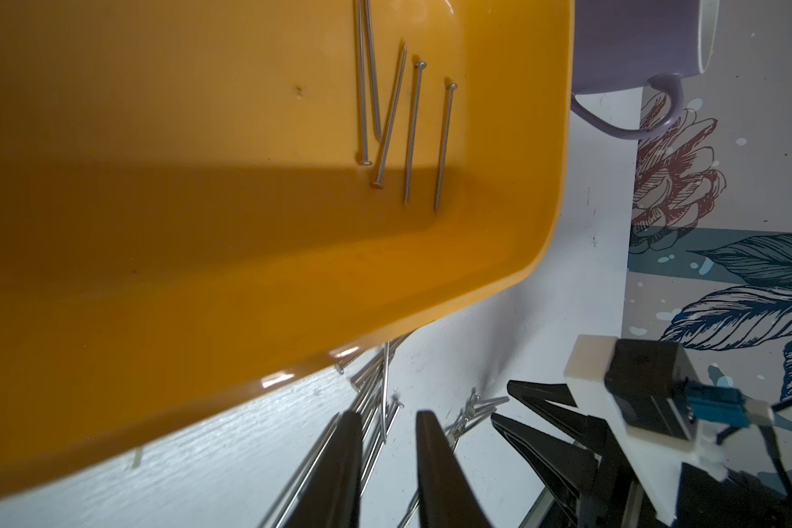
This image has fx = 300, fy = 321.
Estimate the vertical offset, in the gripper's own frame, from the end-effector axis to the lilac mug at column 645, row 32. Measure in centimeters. 11.8 up
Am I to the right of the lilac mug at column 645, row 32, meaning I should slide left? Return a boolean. false
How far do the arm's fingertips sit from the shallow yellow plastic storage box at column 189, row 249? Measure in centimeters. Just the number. 9.1
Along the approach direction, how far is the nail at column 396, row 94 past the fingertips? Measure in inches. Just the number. 4.6
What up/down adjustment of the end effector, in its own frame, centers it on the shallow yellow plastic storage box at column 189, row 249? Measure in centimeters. 3.9 up
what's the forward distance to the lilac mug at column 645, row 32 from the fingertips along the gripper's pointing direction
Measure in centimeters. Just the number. 16.8
